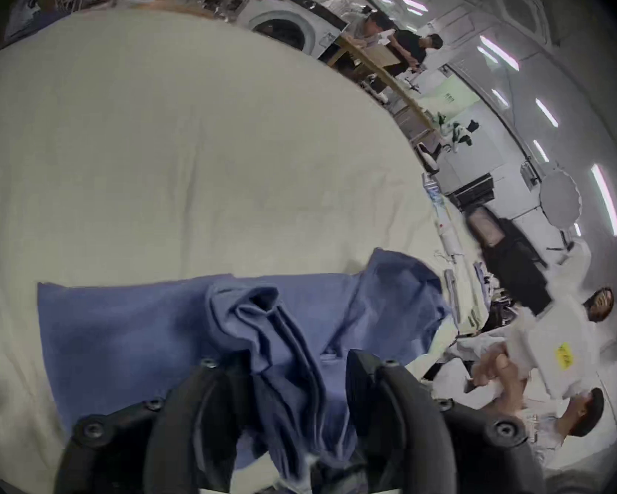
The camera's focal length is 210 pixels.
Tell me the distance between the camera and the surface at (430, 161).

Approximately 332.0 centimeters

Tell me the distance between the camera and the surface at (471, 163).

Approximately 354.2 centimeters

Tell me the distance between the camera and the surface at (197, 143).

Approximately 18.6 centimeters

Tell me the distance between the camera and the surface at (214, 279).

Approximately 15.0 centimeters

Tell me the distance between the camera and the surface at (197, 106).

Approximately 20.4 centimeters

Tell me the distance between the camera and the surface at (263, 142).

Approximately 24.9 centimeters

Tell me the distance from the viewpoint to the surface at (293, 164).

Approximately 26.7 centimeters

